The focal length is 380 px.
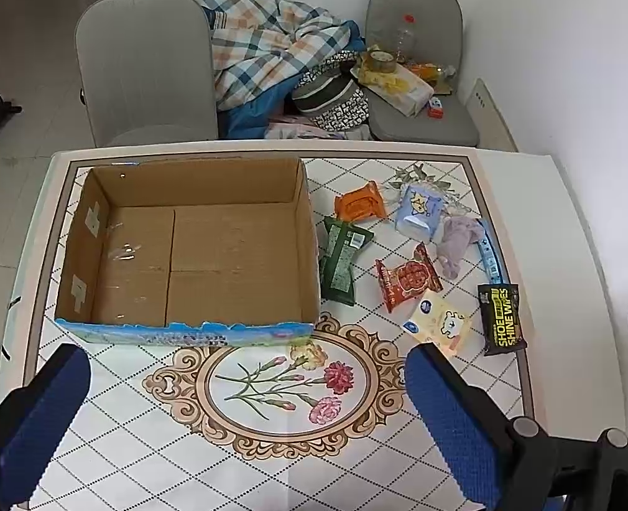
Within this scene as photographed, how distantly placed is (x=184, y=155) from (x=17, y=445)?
68.2 centimetres

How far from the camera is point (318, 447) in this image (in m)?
0.490

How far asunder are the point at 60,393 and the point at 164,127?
1.117 meters

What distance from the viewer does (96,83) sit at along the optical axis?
0.878 m

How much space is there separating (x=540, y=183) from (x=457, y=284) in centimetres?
38.8

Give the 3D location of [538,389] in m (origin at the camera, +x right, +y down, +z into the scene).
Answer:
(0.409, 0.238, 0.565)

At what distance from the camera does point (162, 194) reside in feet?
1.931

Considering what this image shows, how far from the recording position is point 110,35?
787 mm

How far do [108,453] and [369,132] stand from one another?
118.7cm

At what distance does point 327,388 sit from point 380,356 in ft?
0.311

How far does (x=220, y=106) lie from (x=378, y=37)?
64.2 centimetres

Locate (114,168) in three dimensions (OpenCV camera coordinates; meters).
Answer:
(-0.306, -0.134, 0.521)

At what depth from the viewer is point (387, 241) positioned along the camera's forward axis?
652 mm

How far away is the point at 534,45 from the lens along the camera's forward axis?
87.3cm

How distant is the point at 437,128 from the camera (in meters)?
1.226

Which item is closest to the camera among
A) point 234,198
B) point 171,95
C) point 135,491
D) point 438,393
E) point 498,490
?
point 498,490

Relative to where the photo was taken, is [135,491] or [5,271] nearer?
[135,491]

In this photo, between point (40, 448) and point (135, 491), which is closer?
point (40, 448)

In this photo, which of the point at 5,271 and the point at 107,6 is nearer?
the point at 107,6

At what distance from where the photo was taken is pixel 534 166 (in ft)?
2.638

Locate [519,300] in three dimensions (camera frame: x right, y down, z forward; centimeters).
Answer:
(38.6, 8.7, 63.5)

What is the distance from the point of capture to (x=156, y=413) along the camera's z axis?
1.559 ft

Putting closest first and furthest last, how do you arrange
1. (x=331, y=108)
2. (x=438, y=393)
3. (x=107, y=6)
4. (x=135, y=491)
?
(x=438, y=393), (x=135, y=491), (x=107, y=6), (x=331, y=108)
